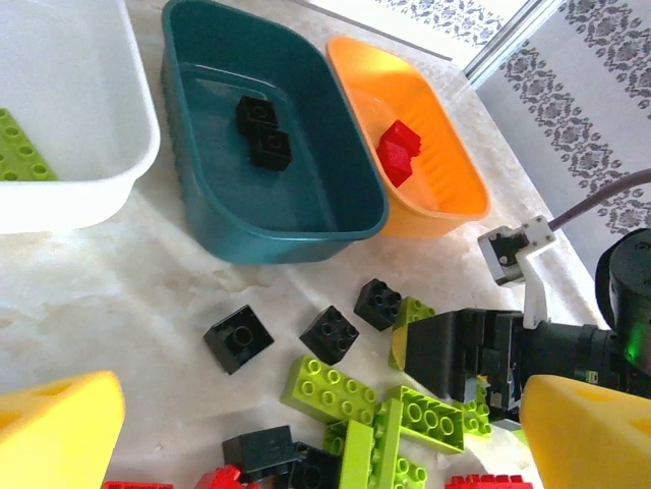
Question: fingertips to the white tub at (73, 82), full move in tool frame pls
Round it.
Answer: 19 centimeters left, 5 centimeters up and 26 centimeters forward.

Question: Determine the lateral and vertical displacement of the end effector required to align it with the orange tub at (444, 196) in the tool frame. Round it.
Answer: 15 centimeters right and 8 centimeters down.

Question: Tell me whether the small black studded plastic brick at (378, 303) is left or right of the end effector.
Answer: Right.

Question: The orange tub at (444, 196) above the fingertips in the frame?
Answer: Yes.

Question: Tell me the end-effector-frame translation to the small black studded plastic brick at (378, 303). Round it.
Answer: 5 centimeters right, 12 centimeters down and 21 centimeters forward.

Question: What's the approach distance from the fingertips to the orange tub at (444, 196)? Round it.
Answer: 39 centimeters.

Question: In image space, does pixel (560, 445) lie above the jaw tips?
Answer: No.

